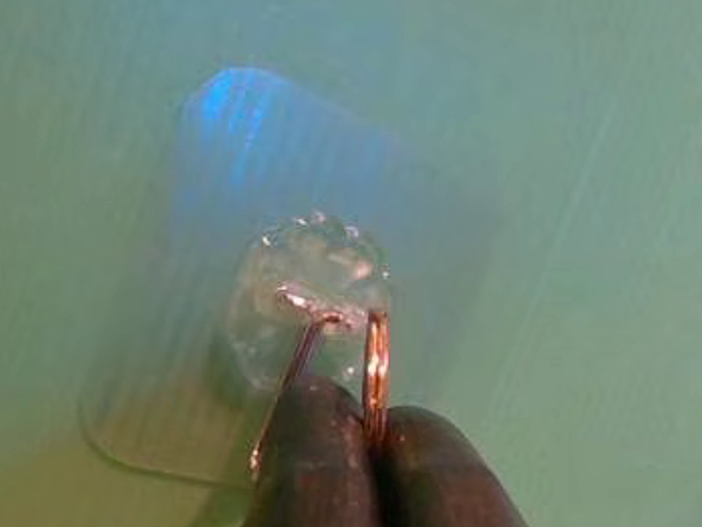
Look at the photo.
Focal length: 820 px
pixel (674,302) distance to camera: 0.152 m.
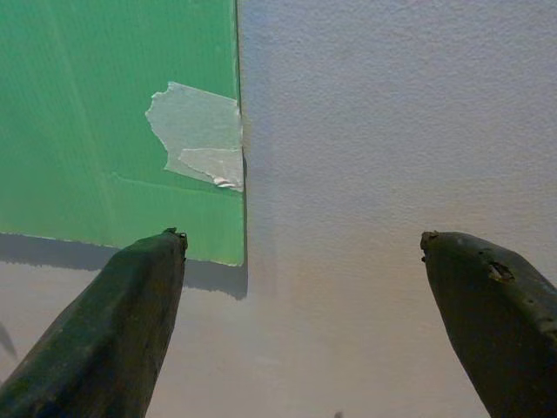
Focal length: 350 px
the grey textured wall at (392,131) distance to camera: 0.174 m.
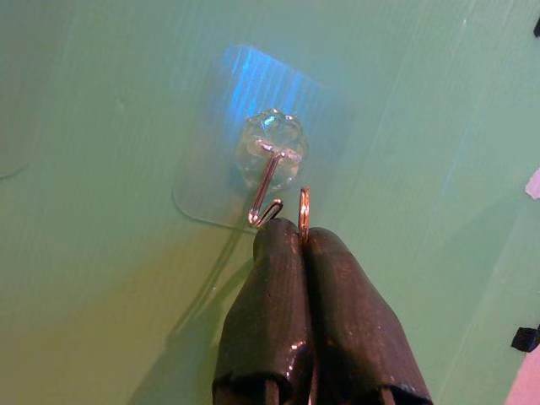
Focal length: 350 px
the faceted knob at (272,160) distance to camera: 0.112 m.
